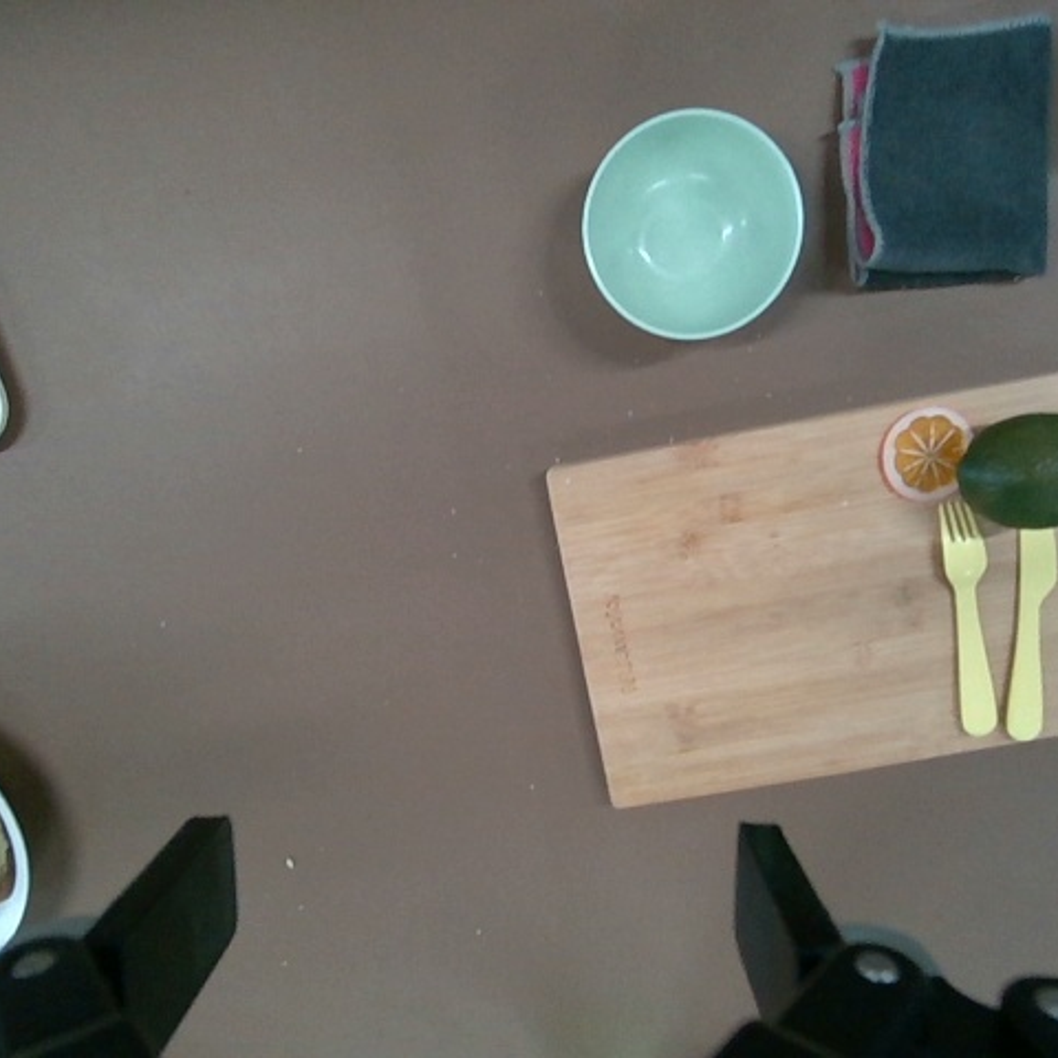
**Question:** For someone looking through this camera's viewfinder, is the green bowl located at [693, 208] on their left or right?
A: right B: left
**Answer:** A: right

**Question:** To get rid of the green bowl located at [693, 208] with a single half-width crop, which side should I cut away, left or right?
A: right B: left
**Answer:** A: right

